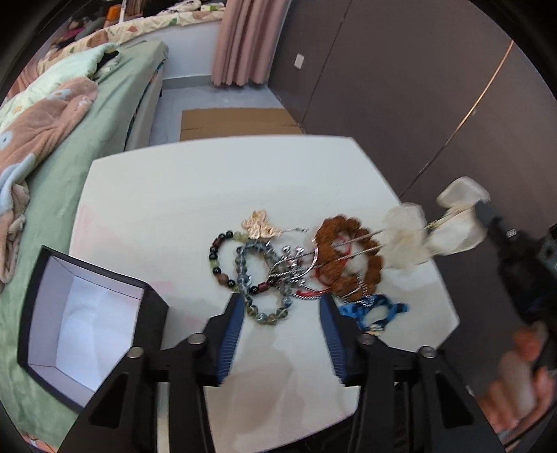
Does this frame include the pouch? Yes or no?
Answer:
Yes
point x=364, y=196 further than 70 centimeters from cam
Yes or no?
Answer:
No
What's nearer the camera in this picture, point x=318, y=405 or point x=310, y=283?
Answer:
point x=318, y=405
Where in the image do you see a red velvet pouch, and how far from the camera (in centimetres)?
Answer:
Not in view
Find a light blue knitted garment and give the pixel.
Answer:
No light blue knitted garment visible
